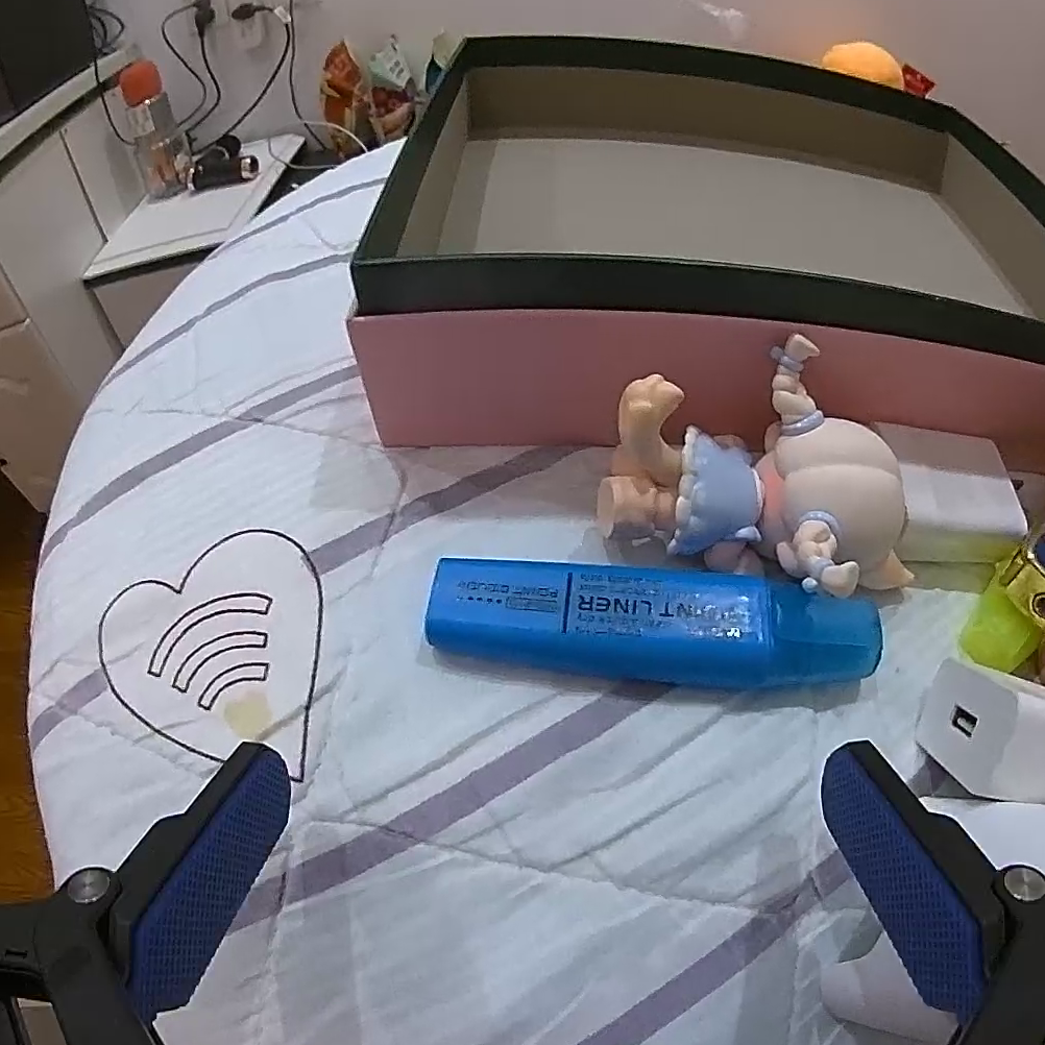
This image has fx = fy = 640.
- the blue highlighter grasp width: 2.5 cm
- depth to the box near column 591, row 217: 23.8 cm
